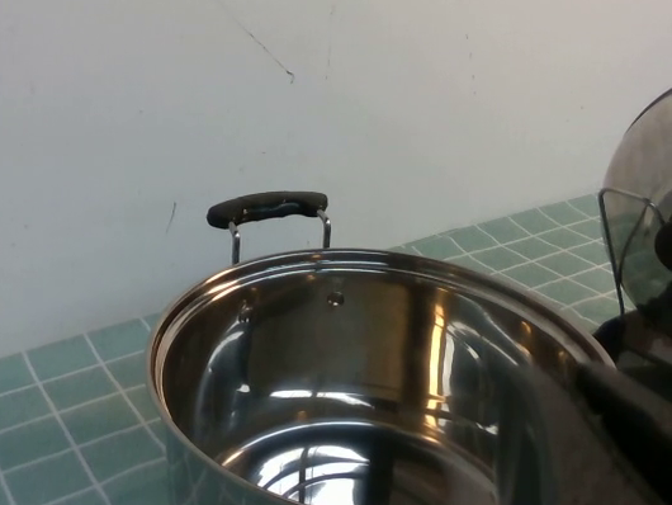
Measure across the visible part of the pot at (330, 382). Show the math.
True span ~ 24.5 cm
Edge pixels: (148, 357), (607, 357)
Span in pixels = 607 - 148 = 459 px
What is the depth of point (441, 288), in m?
0.48
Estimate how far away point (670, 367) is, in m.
0.63
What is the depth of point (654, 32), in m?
0.95
